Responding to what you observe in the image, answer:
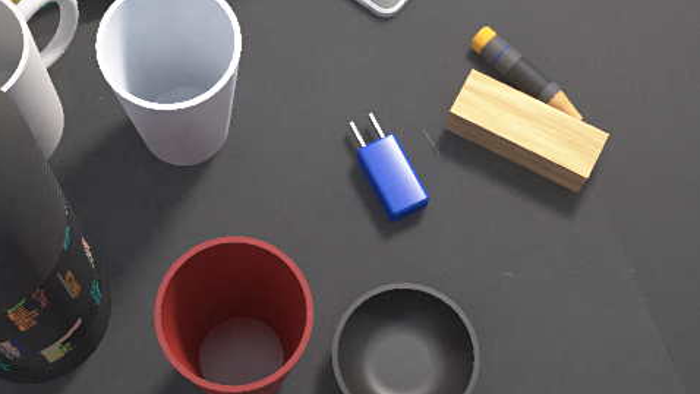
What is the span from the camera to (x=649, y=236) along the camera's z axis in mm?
735

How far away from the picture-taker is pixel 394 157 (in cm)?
72.4

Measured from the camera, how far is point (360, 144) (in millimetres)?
733

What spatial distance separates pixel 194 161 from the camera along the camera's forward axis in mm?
728

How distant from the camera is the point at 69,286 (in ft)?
1.93

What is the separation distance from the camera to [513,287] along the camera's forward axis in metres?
0.72

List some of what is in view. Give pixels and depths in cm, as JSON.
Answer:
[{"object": "block", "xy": [526, 131], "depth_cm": 72.4}, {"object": "cup", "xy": [235, 318], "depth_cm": 70.2}]

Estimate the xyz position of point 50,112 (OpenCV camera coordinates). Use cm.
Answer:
(-17.1, -4.8, 70.1)

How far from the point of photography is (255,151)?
0.74m

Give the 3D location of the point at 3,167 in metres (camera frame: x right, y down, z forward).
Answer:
(-0.132, -0.011, 0.468)

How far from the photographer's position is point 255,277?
643 mm
